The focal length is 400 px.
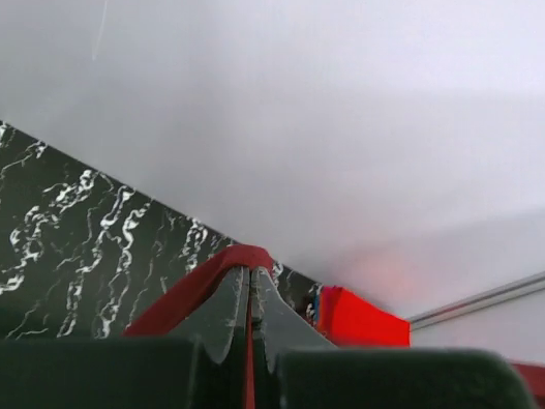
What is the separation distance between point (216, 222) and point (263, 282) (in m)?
0.743

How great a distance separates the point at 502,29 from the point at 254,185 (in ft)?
1.431

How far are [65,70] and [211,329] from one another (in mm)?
633

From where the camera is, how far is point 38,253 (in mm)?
616

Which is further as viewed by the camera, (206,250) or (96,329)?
(206,250)

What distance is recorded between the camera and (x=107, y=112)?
650mm

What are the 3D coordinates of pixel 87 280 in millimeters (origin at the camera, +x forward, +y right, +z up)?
(645, -305, -124)

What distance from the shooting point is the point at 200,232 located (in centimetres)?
84.1

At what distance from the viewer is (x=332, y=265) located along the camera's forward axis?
93.9cm

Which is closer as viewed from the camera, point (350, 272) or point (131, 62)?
point (131, 62)

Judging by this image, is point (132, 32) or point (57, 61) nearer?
point (132, 32)

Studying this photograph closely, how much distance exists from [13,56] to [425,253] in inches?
32.49

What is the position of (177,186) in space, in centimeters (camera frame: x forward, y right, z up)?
(77.7, -18.4, 3.4)

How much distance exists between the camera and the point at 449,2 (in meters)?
0.481

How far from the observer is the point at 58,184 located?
69.4 centimetres

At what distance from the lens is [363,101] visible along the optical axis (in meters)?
0.593

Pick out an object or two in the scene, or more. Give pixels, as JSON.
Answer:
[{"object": "maroon t-shirt", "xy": [195, 292]}]

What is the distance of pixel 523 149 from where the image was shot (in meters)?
0.635
